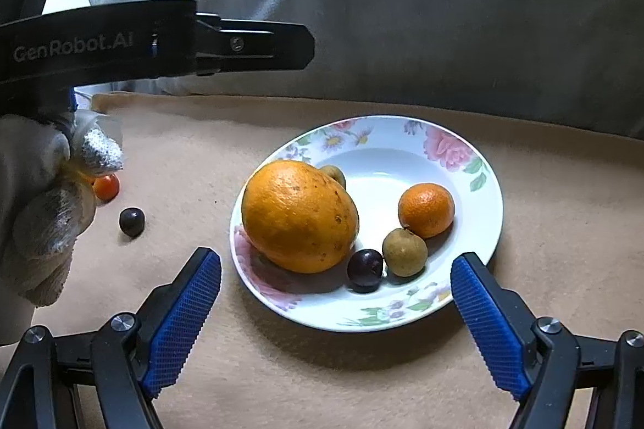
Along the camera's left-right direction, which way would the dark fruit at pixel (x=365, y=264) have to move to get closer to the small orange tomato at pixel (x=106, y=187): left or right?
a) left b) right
a) left

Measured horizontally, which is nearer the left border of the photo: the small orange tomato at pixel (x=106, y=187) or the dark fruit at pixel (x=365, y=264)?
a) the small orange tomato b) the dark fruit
a) the small orange tomato

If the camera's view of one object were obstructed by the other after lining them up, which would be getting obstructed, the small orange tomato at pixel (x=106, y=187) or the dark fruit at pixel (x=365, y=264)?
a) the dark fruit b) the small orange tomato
b) the small orange tomato

